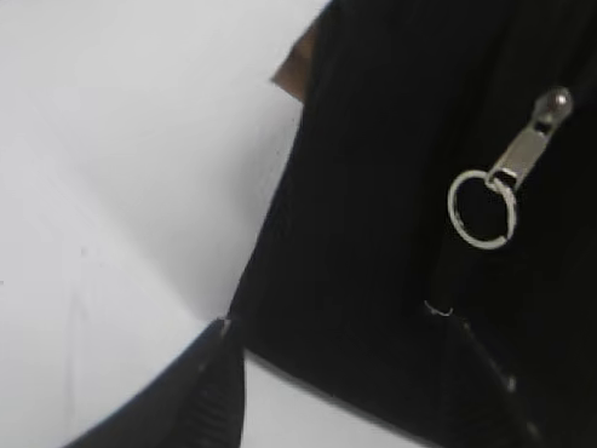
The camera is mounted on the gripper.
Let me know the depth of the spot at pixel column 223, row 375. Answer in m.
0.102
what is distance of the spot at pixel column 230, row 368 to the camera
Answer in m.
0.106
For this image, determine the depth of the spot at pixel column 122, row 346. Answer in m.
0.204
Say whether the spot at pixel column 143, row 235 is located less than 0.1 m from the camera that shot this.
No.
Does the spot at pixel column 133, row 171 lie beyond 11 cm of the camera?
Yes.
